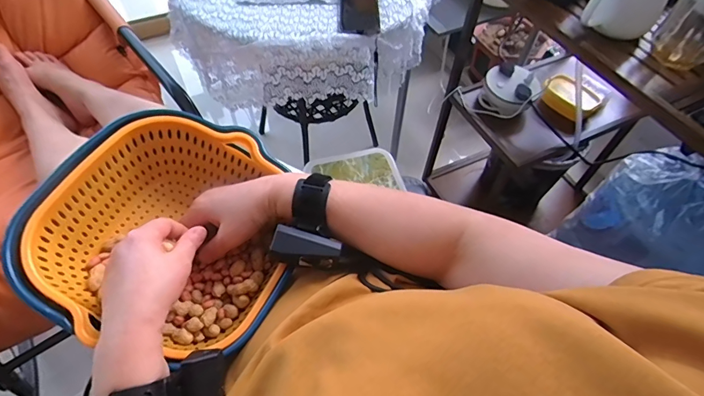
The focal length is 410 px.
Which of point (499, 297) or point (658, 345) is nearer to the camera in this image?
point (658, 345)

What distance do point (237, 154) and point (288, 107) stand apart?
28.19 inches

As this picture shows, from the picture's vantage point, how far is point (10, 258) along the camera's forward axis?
362mm

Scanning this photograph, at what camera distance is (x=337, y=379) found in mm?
251

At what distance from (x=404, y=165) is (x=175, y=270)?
1094 millimetres

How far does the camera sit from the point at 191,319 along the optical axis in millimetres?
425

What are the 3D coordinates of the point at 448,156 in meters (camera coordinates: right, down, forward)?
(0.336, -0.146, 1.419)

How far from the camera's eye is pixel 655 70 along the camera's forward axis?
2.006 ft

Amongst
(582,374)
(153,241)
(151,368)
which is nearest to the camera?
(582,374)

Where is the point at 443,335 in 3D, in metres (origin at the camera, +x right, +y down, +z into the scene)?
(0.053, 0.080, 0.237)

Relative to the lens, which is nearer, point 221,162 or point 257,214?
point 257,214

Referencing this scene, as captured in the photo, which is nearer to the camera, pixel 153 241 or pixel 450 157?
pixel 153 241

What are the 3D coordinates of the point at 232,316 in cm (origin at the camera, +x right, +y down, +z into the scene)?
(-12.9, 12.7, 43.8)

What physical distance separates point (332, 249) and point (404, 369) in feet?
0.628

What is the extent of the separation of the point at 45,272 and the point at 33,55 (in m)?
0.789

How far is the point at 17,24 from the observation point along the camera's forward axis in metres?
0.918

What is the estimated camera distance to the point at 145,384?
316mm

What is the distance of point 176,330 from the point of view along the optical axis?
42.1 centimetres

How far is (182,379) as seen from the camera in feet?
1.103

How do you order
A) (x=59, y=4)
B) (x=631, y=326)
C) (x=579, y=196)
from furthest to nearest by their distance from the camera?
(x=579, y=196) > (x=59, y=4) > (x=631, y=326)

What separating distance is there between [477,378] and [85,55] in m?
1.093

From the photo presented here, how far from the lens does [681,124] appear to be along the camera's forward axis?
519 mm

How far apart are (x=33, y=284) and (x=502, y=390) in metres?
0.389
